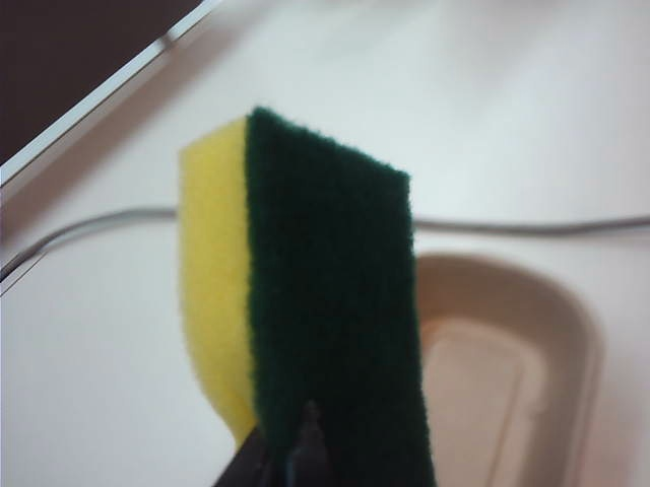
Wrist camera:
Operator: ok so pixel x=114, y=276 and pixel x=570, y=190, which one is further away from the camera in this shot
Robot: pixel x=114, y=276
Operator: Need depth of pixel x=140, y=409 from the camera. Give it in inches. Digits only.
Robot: 10.8
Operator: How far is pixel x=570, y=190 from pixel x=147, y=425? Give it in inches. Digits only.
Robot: 11.6
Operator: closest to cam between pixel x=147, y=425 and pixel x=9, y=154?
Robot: pixel x=147, y=425
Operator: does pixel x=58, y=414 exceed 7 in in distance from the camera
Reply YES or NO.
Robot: YES.
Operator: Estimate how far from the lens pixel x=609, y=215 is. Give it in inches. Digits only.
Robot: 11.0
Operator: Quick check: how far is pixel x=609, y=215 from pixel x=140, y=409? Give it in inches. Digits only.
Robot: 12.0
